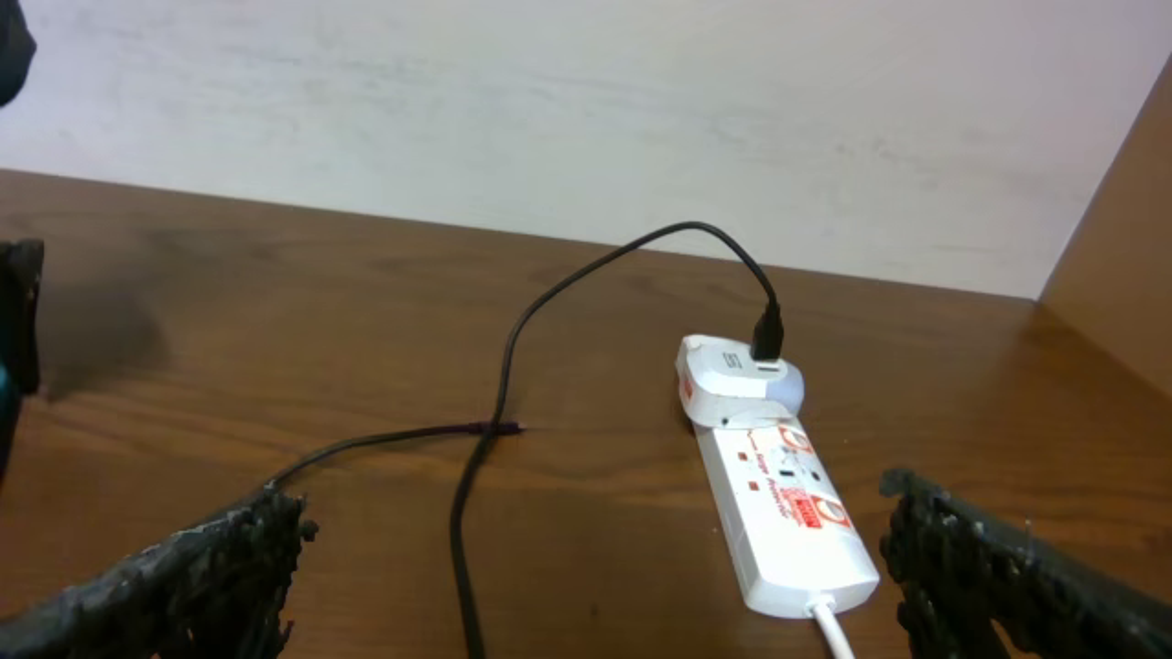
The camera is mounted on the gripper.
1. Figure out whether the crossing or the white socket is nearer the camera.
the white socket
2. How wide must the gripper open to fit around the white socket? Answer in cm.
approx. 6.2 centimetres
